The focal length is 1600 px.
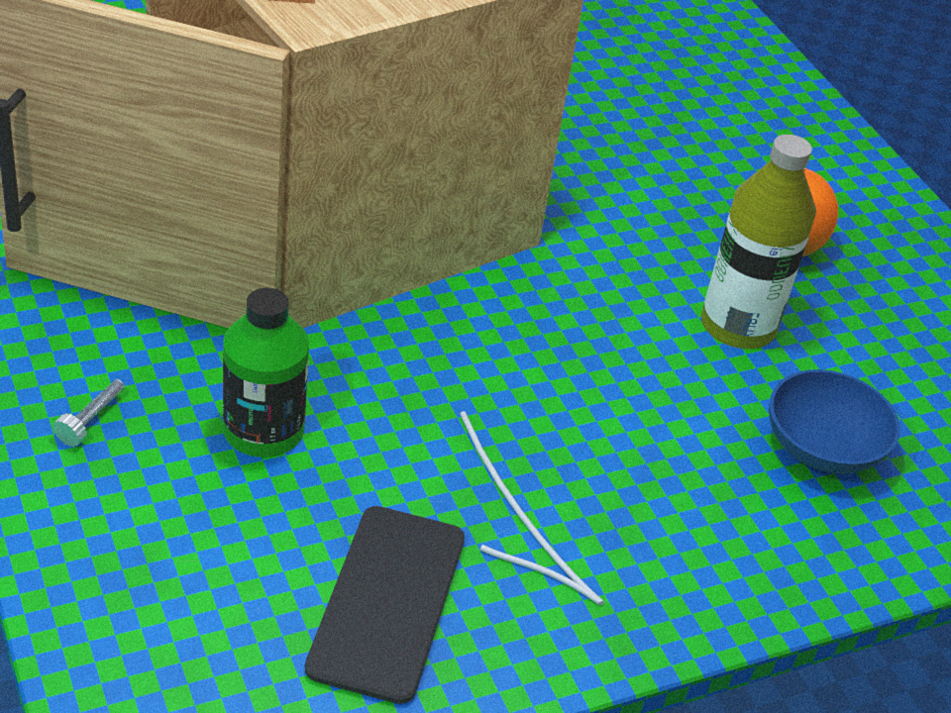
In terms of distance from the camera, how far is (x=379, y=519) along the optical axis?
1.165 metres

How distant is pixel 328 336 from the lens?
1312 mm

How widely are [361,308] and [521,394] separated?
160mm

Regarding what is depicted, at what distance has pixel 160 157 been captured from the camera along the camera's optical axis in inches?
47.36

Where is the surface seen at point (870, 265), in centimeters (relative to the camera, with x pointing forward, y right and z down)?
(146.2, 36.0, -8.3)

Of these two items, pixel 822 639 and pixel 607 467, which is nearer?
pixel 822 639

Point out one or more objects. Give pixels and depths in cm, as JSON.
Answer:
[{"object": "phone", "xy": [385, 605], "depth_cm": 110.9}]

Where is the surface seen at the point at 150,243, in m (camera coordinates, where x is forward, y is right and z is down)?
(1.263, -0.257, -0.090)

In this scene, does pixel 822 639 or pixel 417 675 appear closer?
pixel 417 675

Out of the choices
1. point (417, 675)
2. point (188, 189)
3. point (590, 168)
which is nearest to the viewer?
point (417, 675)

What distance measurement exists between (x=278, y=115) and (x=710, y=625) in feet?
1.566

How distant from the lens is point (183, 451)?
120.3 centimetres

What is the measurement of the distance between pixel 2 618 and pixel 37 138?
37.3 centimetres

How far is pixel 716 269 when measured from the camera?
1.337 m

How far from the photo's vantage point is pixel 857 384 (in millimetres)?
1296

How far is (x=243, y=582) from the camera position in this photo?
112.0 centimetres

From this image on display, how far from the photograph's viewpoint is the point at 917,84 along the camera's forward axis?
10.343 feet

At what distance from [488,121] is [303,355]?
10.35 inches
